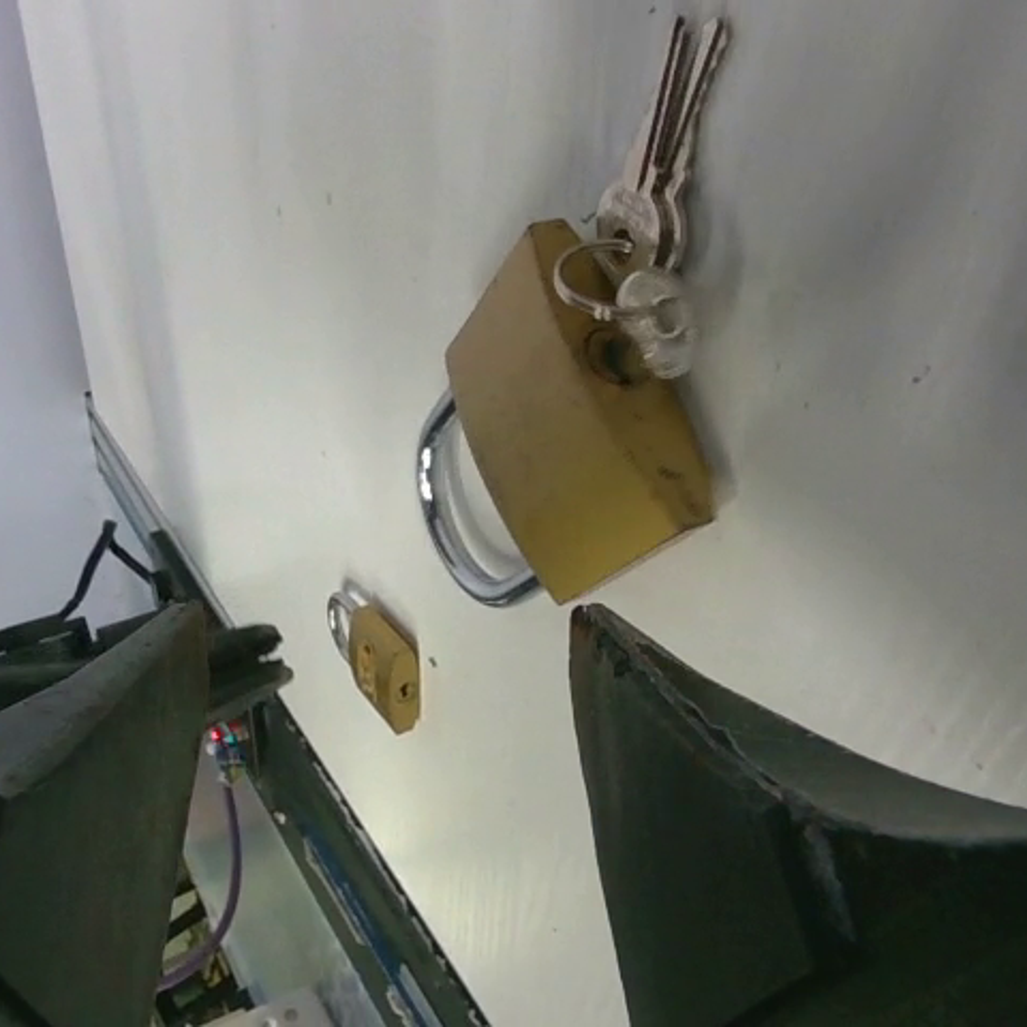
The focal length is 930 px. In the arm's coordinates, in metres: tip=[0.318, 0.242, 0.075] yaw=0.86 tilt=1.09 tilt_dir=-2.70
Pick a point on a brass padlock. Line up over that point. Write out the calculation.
Brass padlock: at (585, 450)
Where the gripper would land: (635, 537)
Offset right in the image ≈ -0.012 m
Offset up in the image ≈ 0.014 m
Image right, in the arm's axes = (cos(yaw), sin(yaw)) = (cos(0.86), sin(0.86)) = (0.652, 0.758)
Image up, in the arm's axes = (-sin(yaw), cos(yaw)) = (-0.758, 0.652)
Move = offset right × image right + offset up × image up = -0.012 × (0.652, 0.758) + 0.014 × (-0.758, 0.652) = (-0.018, 0.000) m
Target = tip + move = (0.318, 0.242) + (-0.018, 0.000) = (0.300, 0.242) m
Distance to move = √((-0.018)² + 0.000²) = 0.018 m
Lined up already (within 0.02 m)? 0.018 < 0.02, so yes
